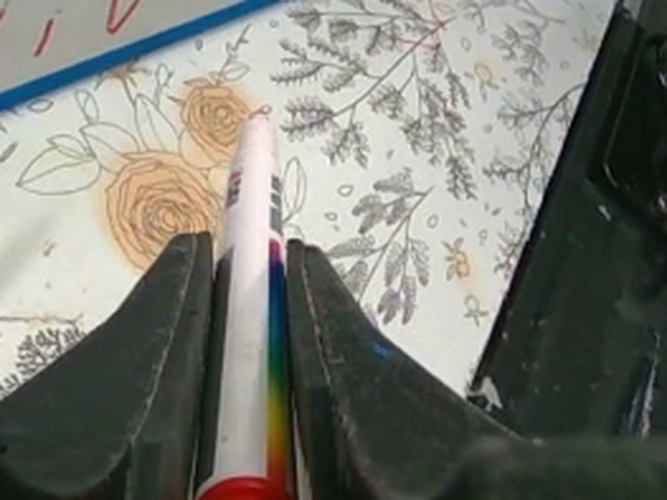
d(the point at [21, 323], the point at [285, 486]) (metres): 0.157
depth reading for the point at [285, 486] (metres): 0.098
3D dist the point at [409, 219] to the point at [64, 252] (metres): 0.127
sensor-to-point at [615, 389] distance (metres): 0.368
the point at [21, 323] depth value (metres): 0.238
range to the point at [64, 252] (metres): 0.253
